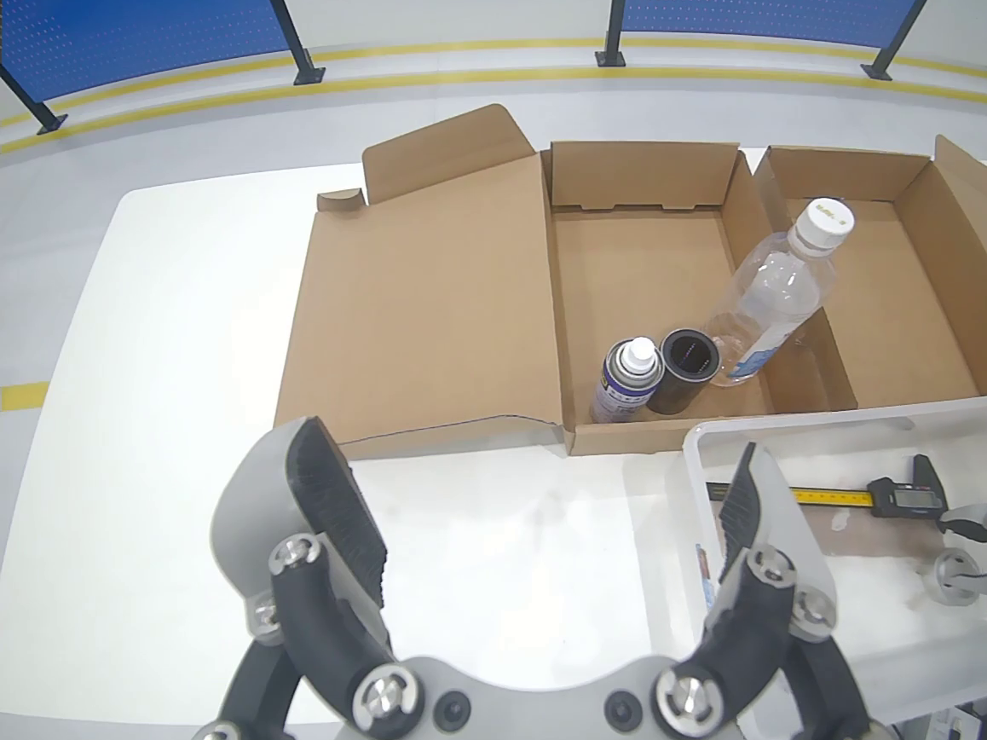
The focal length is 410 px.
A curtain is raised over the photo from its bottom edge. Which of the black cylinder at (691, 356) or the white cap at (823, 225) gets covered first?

the black cylinder

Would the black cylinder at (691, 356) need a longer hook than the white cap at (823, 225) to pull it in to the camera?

yes

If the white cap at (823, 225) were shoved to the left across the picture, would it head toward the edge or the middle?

the middle

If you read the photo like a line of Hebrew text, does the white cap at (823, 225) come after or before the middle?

before

